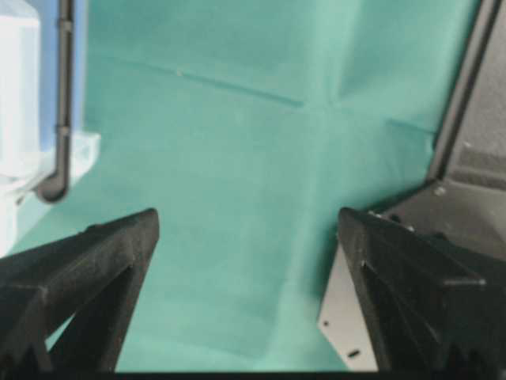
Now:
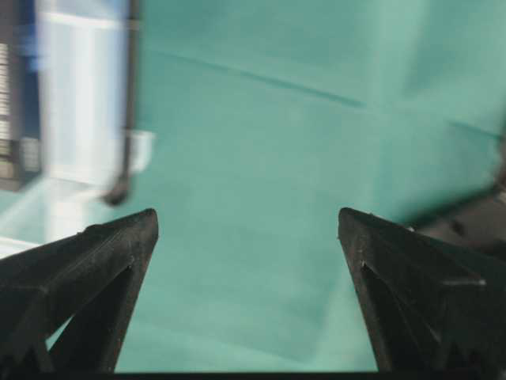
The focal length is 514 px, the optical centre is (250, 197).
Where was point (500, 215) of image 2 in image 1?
[437, 210]
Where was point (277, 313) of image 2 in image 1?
[229, 312]
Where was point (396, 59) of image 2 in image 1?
[333, 60]
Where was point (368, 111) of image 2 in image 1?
[308, 110]
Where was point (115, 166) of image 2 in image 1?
[53, 164]
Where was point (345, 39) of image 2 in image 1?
[283, 42]
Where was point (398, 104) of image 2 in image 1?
[337, 104]
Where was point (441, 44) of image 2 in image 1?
[375, 46]
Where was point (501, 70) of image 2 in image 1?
[432, 70]
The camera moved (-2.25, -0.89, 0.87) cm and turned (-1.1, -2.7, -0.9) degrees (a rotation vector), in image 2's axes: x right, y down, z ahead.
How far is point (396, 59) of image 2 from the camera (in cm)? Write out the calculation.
In image 1: (333, 60)
Lens distortion: small
With the camera's turn undone = (333, 60) rotated by (1.1, 2.7, 0.9) degrees = (361, 50)
Parallax in x = 361 - 396 = -35 px
Pixels from centre = 361 - 250 = 111 px
Depth = (focal length * move right - pixels from centre * move ahead) / parallax = (514 * (-2.25) - 111 * 0.87) / (-35) = (-1156.5 - 96.57) / (-35) = -1253.07 / (-35) = 35.8 cm
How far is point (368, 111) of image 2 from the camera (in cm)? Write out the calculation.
In image 1: (308, 110)
Lens distortion: small
With the camera's turn undone = (308, 110) rotated by (1.1, 2.7, 0.9) degrees = (334, 100)
Parallax in x = 334 - 368 = -34 px
Pixels from centre = 334 - 250 = 84 px
Depth = (focal length * move right - pixels from centre * move ahead) / parallax = (514 * (-2.25) - 84 * 0.87) / (-34) = (-1156.5 - 73.08) / (-34) = -1229.58 / (-34) = 36.2 cm
